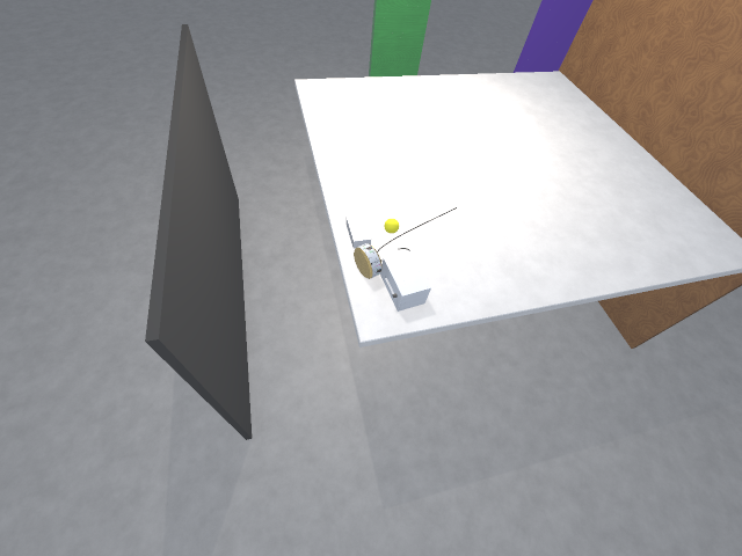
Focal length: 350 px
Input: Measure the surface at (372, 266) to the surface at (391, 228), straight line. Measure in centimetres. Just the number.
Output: 17.5
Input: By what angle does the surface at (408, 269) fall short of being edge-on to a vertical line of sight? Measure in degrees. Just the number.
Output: 90
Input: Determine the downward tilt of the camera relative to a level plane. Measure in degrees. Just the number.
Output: 55
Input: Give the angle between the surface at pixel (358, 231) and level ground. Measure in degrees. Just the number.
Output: 1
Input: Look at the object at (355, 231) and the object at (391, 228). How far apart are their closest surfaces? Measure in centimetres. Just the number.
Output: 5.0
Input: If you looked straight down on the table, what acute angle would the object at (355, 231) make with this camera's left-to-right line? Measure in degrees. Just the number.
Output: 75
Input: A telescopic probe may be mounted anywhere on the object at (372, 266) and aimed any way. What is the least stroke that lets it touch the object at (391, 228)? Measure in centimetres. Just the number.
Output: 10.8
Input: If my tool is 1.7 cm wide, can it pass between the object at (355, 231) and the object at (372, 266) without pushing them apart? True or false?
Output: true
